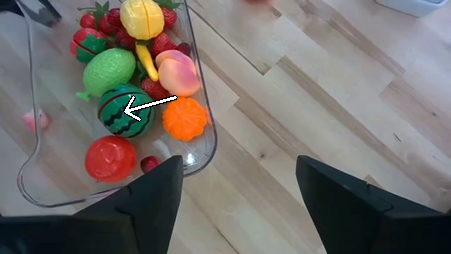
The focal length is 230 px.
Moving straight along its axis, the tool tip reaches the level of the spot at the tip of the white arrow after 13.5 cm.
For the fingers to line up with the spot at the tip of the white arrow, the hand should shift 11.5 cm to the left.
